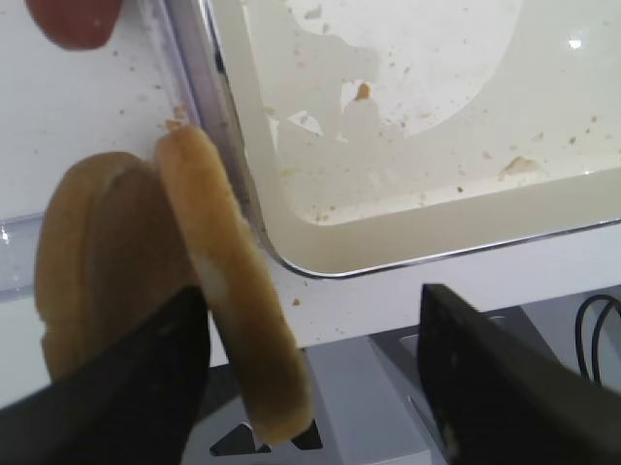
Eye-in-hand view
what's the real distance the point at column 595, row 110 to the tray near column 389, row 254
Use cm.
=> 9.9 cm
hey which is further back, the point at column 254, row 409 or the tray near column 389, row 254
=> the tray near column 389, row 254
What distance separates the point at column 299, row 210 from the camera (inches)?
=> 7.7 in
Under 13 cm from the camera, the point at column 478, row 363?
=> yes
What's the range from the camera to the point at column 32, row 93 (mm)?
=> 163 mm
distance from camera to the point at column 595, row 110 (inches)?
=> 7.4 in
